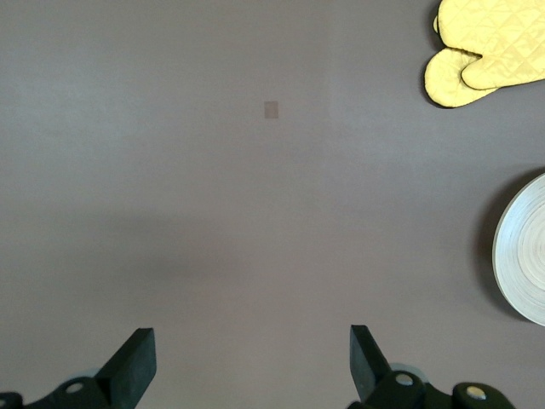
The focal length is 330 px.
What's the depth of the yellow oven mitt near column 485, row 51 in this frame?
Answer: 0.536 m.
